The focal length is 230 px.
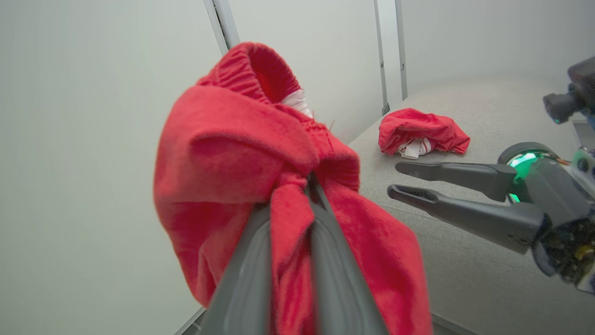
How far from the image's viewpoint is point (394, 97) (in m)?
1.38

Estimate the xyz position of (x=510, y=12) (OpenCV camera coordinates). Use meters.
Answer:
(0.848, -0.581, 0.840)

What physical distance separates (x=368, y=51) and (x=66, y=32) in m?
1.29

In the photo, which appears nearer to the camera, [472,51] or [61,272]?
[61,272]

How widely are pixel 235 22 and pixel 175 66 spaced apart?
0.24m

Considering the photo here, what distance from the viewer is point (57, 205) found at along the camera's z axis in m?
0.41

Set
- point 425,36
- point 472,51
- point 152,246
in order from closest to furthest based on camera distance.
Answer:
1. point 152,246
2. point 472,51
3. point 425,36

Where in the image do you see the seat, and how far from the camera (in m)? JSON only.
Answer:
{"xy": [465, 261], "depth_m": 0.354}

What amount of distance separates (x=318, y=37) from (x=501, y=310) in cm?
99.8

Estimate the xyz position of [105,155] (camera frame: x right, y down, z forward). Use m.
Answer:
(-0.393, -0.010, 0.461)

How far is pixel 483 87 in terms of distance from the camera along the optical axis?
0.86 meters

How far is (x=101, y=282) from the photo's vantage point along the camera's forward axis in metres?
0.47

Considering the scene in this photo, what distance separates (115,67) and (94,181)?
0.785ft

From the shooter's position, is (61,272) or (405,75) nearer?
(61,272)

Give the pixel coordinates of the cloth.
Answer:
(251, 153)

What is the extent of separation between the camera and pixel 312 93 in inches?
37.84

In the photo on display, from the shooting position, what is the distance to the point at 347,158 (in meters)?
0.09

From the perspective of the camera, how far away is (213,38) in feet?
2.02

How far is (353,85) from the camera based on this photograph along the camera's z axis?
3.958 ft
